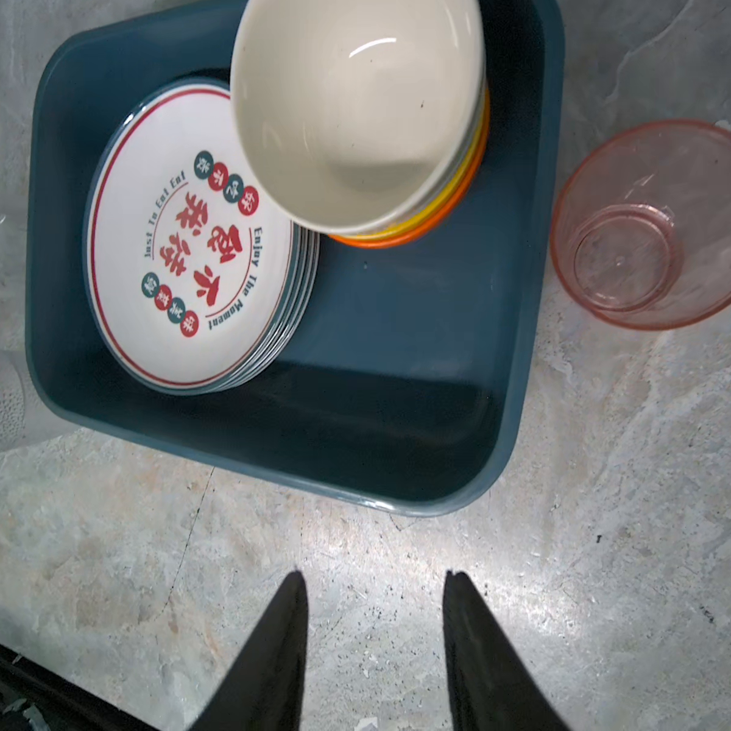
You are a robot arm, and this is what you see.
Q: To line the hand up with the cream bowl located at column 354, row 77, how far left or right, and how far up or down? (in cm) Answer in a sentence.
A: To line the gripper up with the cream bowl located at column 354, row 77, it should move 0.7 cm to the left and 11.4 cm up.
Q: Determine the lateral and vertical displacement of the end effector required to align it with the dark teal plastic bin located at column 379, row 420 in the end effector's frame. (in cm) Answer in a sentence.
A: To line the gripper up with the dark teal plastic bin located at column 379, row 420 in its own frame, it should move 0.7 cm to the right and 7.1 cm down.
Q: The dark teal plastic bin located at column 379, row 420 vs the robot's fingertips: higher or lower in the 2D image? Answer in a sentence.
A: In the 2D image, the dark teal plastic bin located at column 379, row 420 appears higher than the robot's fingertips.
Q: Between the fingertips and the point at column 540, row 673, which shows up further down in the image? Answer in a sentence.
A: In the image, the point at column 540, row 673 appears further down.
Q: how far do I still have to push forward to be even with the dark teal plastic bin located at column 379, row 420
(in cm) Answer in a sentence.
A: The approach depth from the fingertips to the dark teal plastic bin located at column 379, row 420 is about 16.9 cm.
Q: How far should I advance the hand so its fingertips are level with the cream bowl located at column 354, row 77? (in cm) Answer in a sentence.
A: Projected onto the approach axis, the distance from the fingertips to the cream bowl located at column 354, row 77 comes to 19.2 cm.
